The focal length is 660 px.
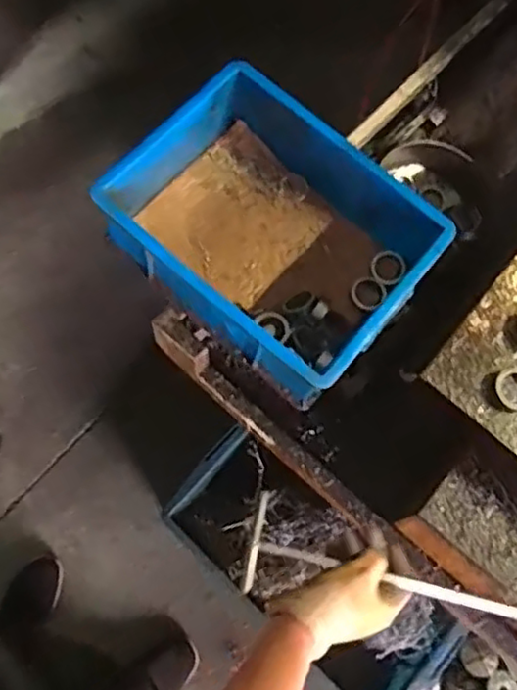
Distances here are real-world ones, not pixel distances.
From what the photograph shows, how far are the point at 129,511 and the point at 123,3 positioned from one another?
58.51 inches

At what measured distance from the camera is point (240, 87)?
0.816 metres

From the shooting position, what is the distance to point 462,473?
2.331 ft

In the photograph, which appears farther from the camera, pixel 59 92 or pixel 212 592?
pixel 59 92

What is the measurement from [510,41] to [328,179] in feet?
1.577

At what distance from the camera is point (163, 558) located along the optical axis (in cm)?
143.3

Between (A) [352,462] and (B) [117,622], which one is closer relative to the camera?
(A) [352,462]

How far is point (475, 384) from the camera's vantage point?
2.277ft

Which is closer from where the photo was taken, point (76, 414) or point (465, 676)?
point (465, 676)

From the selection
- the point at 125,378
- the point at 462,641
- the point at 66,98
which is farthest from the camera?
the point at 66,98

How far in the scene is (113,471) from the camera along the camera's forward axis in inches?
59.14

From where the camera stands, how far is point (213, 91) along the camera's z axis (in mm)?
790

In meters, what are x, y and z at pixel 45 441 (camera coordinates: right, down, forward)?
(-0.488, 0.219, 1.532)

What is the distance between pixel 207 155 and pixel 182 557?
897mm

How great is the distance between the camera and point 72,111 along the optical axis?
6.189 feet

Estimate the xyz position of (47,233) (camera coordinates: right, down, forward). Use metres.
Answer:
(-0.554, -0.294, 1.735)

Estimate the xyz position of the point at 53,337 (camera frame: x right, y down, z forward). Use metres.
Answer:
(-0.508, -0.020, 1.646)

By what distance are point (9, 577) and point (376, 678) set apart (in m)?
0.755

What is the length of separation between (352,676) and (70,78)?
5.612 feet

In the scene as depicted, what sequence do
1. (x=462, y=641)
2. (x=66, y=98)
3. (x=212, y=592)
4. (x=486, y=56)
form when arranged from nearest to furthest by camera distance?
(x=486, y=56) < (x=462, y=641) < (x=212, y=592) < (x=66, y=98)

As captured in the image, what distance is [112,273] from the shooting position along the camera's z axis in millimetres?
1699

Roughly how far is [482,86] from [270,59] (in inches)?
34.66

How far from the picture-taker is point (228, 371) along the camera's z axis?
903 millimetres
